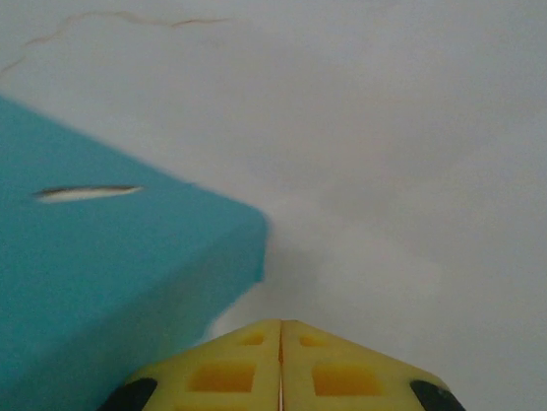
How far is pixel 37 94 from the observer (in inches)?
6.55

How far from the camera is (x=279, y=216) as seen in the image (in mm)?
155

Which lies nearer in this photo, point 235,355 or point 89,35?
point 235,355

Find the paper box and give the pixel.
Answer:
(82, 289)

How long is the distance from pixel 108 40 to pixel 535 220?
0.196m

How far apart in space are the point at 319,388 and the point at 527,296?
119 millimetres

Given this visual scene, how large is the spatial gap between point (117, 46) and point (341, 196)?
0.118 m

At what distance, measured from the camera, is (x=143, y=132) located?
162 mm

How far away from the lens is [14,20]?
173 mm

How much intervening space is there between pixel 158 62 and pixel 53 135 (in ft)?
0.178

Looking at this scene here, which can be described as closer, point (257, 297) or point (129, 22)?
point (257, 297)

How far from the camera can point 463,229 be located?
6.01 inches

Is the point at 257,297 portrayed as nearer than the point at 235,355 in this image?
No

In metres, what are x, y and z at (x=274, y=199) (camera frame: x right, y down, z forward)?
(0.001, -0.002, 0.156)

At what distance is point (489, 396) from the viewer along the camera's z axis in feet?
0.465

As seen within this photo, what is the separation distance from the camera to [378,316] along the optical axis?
14.7 centimetres

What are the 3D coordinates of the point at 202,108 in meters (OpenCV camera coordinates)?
(-0.030, -0.041, 0.164)

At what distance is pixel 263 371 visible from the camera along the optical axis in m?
0.068
